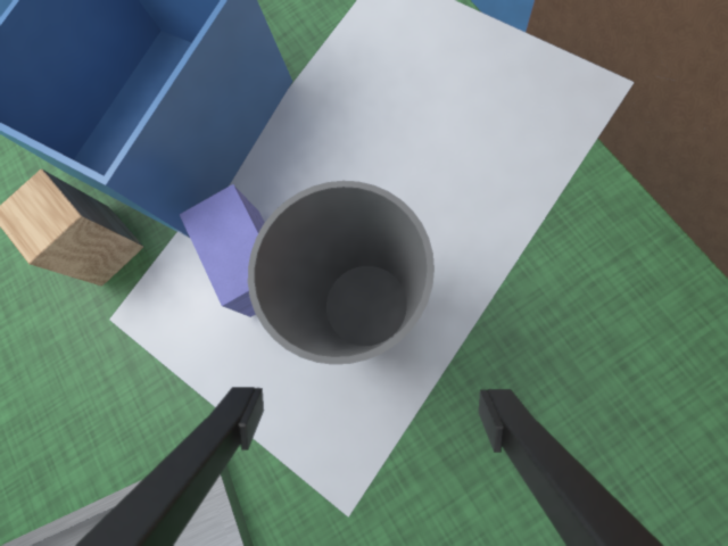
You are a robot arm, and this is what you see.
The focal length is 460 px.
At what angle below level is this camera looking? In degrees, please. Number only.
74
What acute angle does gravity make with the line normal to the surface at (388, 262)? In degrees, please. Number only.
83
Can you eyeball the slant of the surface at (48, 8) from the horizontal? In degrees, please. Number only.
90
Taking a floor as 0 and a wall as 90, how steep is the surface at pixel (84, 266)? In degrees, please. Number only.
90
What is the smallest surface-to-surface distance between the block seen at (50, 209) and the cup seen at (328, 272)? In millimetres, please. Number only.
126
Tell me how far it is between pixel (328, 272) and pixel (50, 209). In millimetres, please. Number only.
163
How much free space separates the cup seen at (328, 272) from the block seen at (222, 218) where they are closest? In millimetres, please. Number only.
12
